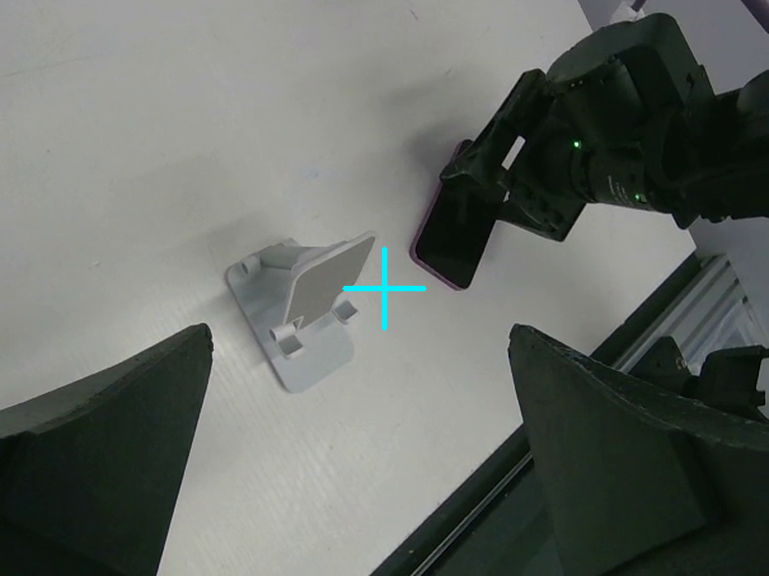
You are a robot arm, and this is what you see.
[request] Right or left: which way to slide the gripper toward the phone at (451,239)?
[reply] right
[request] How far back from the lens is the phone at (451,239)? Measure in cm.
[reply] 47.5 centimeters
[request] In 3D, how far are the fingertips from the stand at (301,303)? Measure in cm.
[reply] 17.1 centimeters
